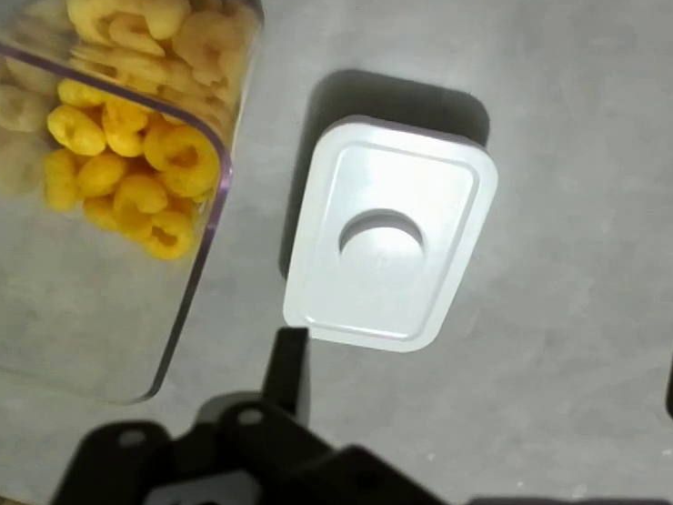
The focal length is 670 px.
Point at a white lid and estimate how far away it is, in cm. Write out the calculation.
Pixel: (400, 186)
Endpoints: (299, 218), (470, 254)
Span in the image = √((470 - 299)² + (254 - 218)²) = 175 px
True span ≈ 10.6 cm
Depth = focal length · true span / span in the image = 670 · 10.6 / 175 = 40.6 cm
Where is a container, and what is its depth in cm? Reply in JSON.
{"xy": [36, 88], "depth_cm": 34.1}
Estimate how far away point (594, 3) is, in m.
0.345
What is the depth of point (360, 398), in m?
0.534
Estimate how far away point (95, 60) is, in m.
0.317
